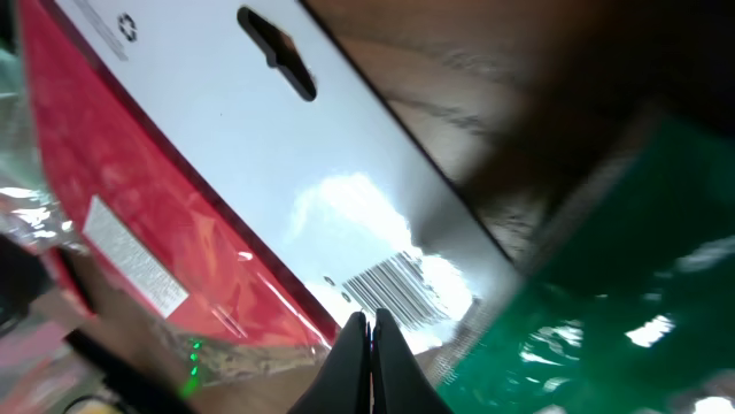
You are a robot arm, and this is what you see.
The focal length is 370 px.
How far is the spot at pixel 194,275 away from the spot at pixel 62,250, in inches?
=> 10.1 in
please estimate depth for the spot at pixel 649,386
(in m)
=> 0.093 m
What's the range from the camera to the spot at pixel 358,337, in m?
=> 0.076 m
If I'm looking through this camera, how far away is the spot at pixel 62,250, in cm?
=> 32.7 cm
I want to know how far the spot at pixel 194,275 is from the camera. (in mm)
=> 159 mm
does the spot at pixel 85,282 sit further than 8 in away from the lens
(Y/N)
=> Y
